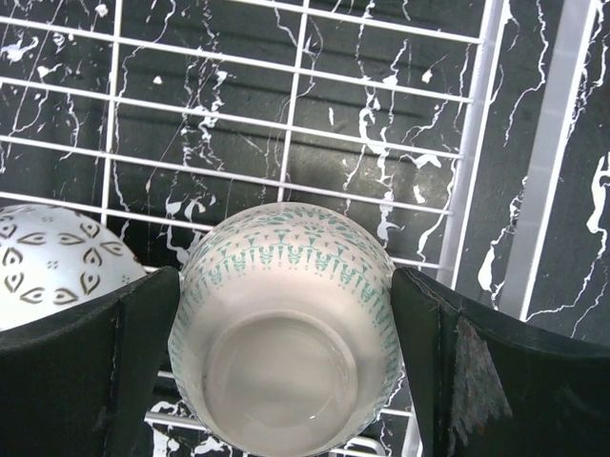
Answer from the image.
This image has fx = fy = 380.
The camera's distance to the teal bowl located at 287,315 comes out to 129 millimeters.
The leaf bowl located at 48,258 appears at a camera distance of 149 millimeters.
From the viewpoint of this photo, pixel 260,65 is 214 millimeters away.
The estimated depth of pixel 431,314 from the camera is 107 millimeters.
